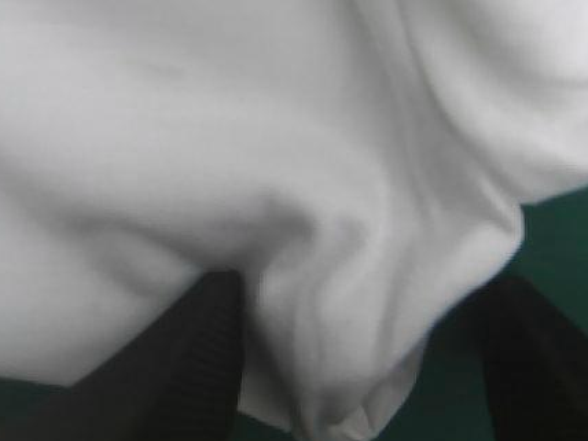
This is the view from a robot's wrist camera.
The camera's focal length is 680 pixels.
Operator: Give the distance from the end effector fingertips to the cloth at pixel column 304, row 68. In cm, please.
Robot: About 4.8 cm
